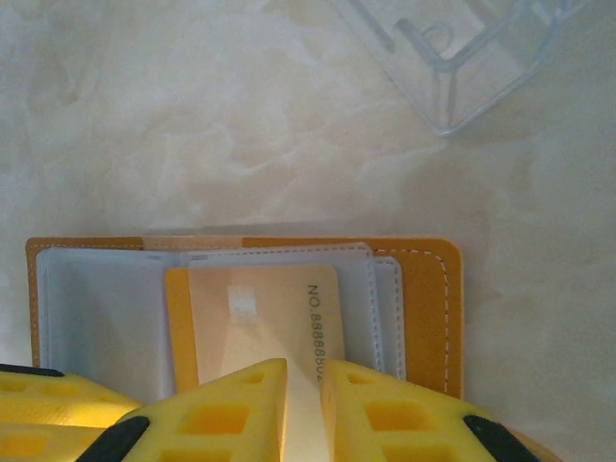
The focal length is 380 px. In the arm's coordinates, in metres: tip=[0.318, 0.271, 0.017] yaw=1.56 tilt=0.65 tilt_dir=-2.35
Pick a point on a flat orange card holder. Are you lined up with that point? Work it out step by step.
Flat orange card holder: pixel (428, 308)
Where the gripper would land if it went straight down: (312, 376)
Error right in the image: about 0.028 m
Error up in the image: about 0.019 m
Image right, in the arm's axes = (cos(yaw), sin(yaw)) = (cos(1.56), sin(1.56)) = (0.011, 1.000)
Image up, in the arm's axes = (-sin(yaw), cos(yaw)) = (-1.000, 0.011)
Move = error right * image right + error up * image up = 0.028 * (0.011, 1.000) + 0.019 * (-1.000, 0.011) = (-0.019, 0.028) m
New position = tip + move = (0.318, 0.271) + (-0.019, 0.028) = (0.299, 0.299) m
Distance to move = sqrt((-0.019)^2 + 0.028^2) = 0.034 m
Lined up (within 0.02 m)? 0.034 >= 0.02, so no
